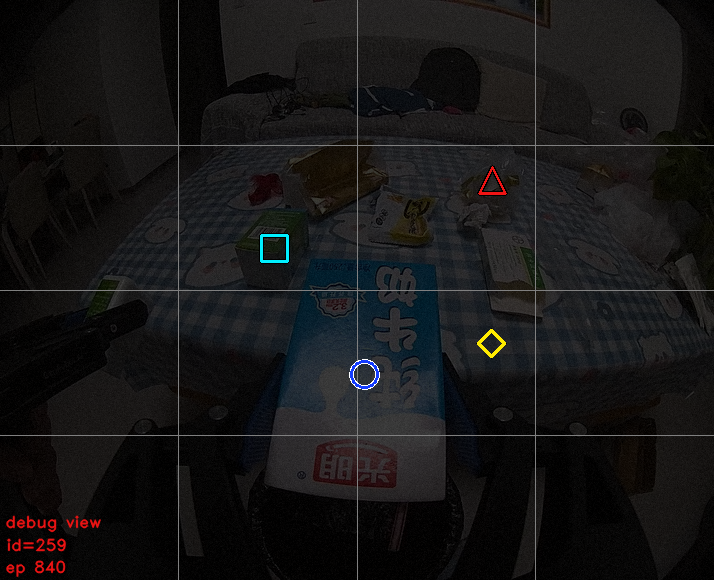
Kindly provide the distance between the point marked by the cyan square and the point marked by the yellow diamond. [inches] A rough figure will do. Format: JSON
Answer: {"estimate_in": 8}
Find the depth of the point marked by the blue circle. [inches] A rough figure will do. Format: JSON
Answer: {"estimate_in": 4}
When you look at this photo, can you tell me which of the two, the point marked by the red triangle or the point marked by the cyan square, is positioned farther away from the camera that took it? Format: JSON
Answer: {"estimate": "point marked by the red triangle"}
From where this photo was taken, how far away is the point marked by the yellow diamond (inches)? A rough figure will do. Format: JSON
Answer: {"estimate_in": 9}
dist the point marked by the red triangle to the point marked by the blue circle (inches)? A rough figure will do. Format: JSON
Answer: {"estimate_in": 14}
